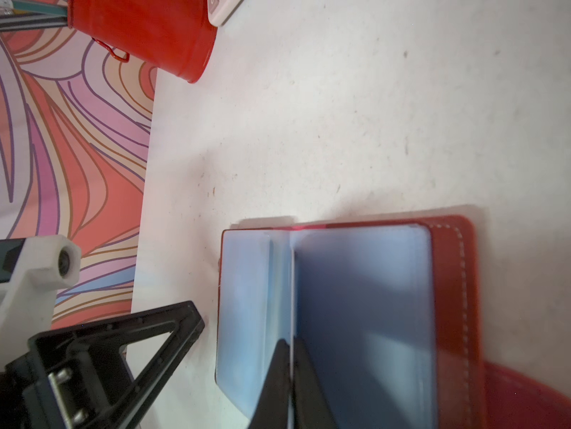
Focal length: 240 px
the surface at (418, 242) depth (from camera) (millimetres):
76
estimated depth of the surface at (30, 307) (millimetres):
159
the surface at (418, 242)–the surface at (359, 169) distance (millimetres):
44
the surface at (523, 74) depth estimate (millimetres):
71
